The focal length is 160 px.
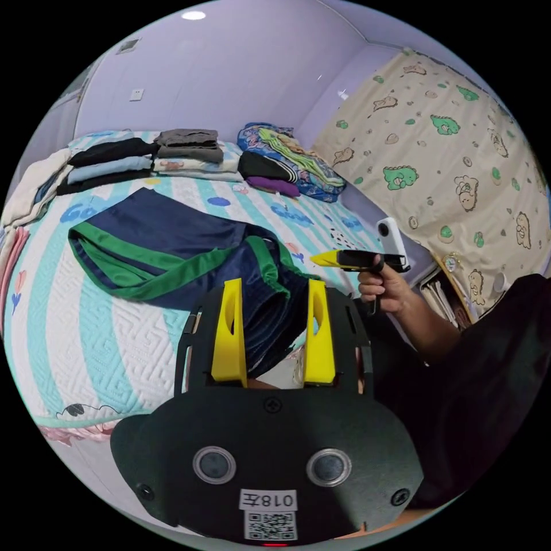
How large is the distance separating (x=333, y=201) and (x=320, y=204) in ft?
1.03

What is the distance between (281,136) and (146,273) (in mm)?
1807

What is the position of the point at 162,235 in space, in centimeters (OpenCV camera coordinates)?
(-26.2, -10.0, 30.6)

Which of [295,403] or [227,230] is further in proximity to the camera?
[227,230]

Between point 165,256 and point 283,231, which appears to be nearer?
point 165,256

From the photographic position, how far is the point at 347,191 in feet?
4.40

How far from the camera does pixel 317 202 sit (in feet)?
3.85

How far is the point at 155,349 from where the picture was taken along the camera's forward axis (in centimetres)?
19.4

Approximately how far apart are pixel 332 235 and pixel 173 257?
32.80 inches

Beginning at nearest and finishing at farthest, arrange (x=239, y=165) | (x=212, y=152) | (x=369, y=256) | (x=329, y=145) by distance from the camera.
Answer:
(x=369, y=256) < (x=212, y=152) < (x=239, y=165) < (x=329, y=145)

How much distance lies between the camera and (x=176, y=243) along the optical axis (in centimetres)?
31.3

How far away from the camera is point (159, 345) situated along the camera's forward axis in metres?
0.20

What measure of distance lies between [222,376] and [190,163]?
77.3 centimetres

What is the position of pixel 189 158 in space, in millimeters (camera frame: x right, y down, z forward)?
(-366, -506, 504)

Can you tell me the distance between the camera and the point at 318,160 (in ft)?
4.03

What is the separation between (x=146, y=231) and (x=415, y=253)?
5.297ft

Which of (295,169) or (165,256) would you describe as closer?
(165,256)

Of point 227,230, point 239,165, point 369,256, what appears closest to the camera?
point 369,256

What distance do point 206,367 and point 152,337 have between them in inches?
8.72

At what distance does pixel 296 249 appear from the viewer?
22.60 inches

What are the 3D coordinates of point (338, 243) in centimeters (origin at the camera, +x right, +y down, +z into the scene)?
(34.3, -20.0, 85.2)

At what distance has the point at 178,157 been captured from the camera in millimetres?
474

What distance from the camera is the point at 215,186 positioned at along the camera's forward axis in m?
0.61
